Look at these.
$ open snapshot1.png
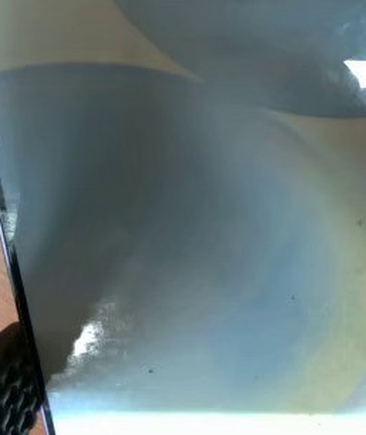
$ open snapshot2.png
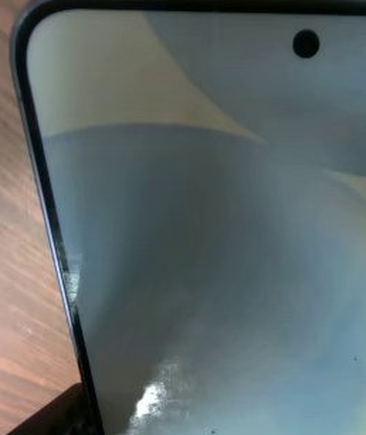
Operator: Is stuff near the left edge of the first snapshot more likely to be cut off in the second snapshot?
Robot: no
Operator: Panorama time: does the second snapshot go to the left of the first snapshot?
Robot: yes
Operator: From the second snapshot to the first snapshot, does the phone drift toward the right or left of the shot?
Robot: left
